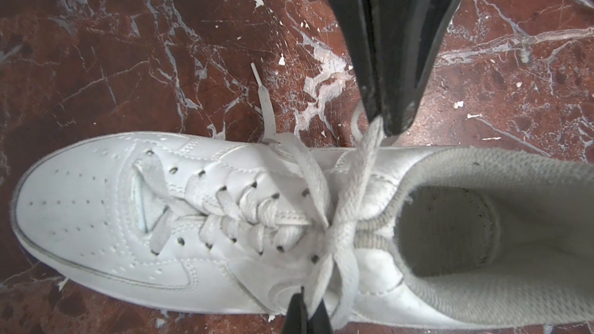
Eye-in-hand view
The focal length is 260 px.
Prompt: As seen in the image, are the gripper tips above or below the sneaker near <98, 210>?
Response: below

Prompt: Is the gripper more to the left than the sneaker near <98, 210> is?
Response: no

